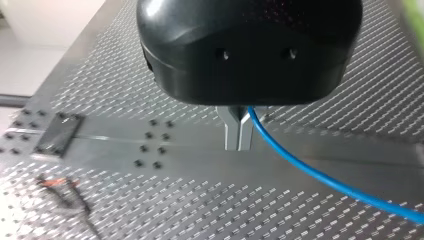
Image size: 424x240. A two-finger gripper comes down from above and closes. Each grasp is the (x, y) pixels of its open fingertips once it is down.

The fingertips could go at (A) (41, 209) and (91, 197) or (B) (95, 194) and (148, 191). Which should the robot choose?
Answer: A

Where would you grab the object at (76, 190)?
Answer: [[30, 197], [102, 202]]

